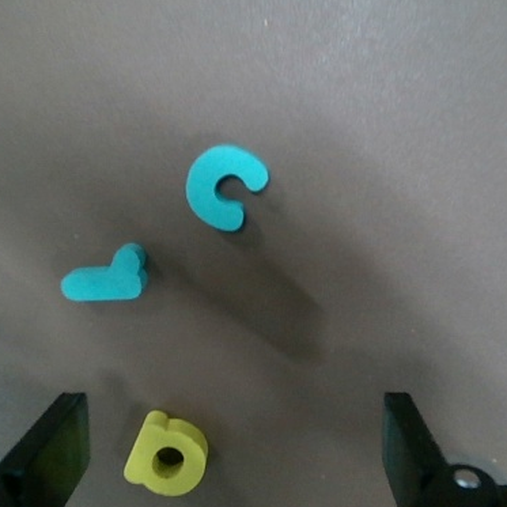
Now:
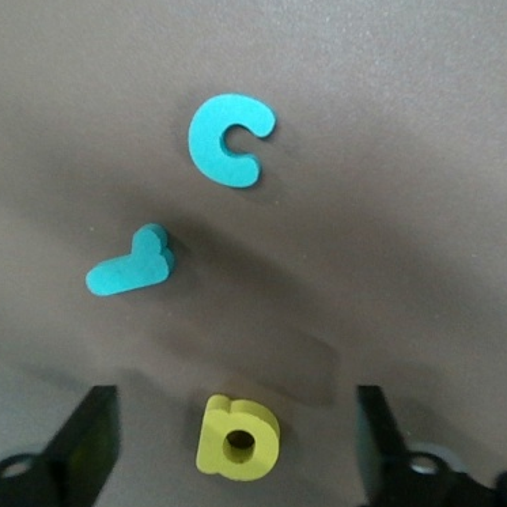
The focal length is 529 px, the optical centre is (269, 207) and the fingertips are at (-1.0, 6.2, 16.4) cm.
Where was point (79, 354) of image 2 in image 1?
[38, 352]
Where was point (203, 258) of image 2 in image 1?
[174, 284]
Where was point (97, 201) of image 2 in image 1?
[87, 212]
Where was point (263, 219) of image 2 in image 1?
[237, 260]
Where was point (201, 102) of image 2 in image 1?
[206, 148]
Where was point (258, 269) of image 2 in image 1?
[223, 304]
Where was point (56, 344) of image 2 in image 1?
[17, 338]
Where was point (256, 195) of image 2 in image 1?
[236, 238]
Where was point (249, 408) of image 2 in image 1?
[185, 429]
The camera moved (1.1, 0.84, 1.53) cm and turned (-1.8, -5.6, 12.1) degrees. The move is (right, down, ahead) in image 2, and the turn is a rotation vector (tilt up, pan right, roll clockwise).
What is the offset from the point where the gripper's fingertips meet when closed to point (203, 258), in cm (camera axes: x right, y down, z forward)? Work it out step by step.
Same point in image 1: (174, 284)
Lens distortion: small
With the camera's turn undone = (174, 284) rotated by (1.8, 5.6, -12.1) degrees = (243, 279)
Parallax in x = 243 − 203 = 40 px
Pixels from centre = 243 − 269 = -26 px
Depth = (focal length × move right − pixels from centre × move ahead) / parallax = (529 × 1.1 − (-26) × 1.53) / 40 = (581.9 − (-39.78)) / 40 = 621.68 / 40 = 15.5 cm
Right of the camera = (x − centre x) × depth / focal length = (203 − 269) × 15.5 / 529 = -1.9 cm
Down from the camera = (y − centre y) × depth / focal length = (258 − 207) × 15.5 / 529 = 1.5 cm
Offset = (right, down, depth) − fingertips = (-1.9, 1.5, 15.5) − (-1.0, 6.2, 16.4) = (-0.9, -4.7, -0.9) cm
Between the fingers? no
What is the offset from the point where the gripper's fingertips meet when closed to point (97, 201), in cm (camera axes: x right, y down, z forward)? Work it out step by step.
Same point in image 1: (87, 212)
Lens distortion: small
With the camera's turn undone = (87, 212) rotated by (1.8, 5.6, -12.1) degrees = (146, 227)
Parallax in x = 146 − 97 = 49 px
Pixels from centre = 146 − 269 = -123 px
Depth = (focal length × move right − pixels from centre × move ahead) / parallax = (529 × 1.1 − (-123) × 1.53) / 49 = (581.9 − (-188.19)) / 49 = 770.09 / 49 = 15.7 cm
Right of the camera = (x − centre x) × depth / focal length = (97 − 269) × 15.7 / 529 = -5.1 cm
Down from the camera = (y − centre y) × depth / focal length = (201 − 207) × 15.7 / 529 = -0.2 cm
Offset = (right, down, depth) − fingertips = (-5.1, -0.2, 15.7) − (-1.0, 6.2, 16.4) = (-4.1, -6.4, -0.7) cm
Between the fingers? no
